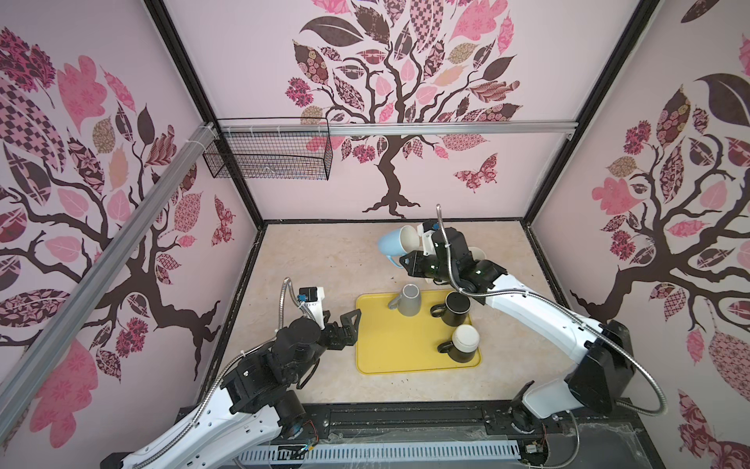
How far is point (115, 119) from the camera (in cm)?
59.7
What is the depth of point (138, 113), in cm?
65.1
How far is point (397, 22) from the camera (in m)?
0.739
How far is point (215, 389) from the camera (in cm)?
47.2
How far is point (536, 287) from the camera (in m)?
1.033
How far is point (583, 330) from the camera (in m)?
0.449
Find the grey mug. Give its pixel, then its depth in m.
(408, 303), 0.925 m
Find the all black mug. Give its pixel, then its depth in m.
(454, 311), 0.857 m
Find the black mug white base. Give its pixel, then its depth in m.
(465, 341), 0.792 m
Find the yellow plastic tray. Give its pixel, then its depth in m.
(388, 339), 0.913 m
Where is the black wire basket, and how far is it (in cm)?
(262, 145), 96.1 cm
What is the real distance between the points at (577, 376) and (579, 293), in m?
0.640
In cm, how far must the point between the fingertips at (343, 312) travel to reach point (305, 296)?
14.1
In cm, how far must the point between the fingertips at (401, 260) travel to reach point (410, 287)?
14.7
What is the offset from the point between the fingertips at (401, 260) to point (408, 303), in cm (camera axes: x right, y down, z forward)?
3.2, 14.6, 13.1
